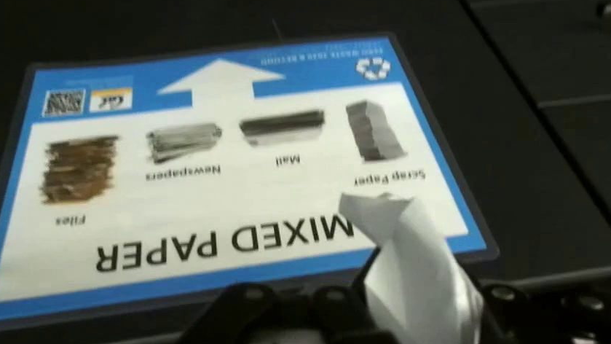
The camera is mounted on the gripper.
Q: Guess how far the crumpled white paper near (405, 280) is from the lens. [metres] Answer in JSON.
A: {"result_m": 0.122}
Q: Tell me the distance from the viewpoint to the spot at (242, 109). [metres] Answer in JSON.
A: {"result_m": 0.383}
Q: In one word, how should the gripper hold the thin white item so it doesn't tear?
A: Gently
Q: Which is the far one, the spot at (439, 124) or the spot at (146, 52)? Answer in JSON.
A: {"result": "spot at (146, 52)"}
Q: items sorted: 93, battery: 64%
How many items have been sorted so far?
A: So far, 93 items have been sorted.
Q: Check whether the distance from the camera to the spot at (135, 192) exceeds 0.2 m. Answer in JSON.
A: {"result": true}
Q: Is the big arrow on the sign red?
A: No, it's white.
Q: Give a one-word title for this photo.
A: Recycling
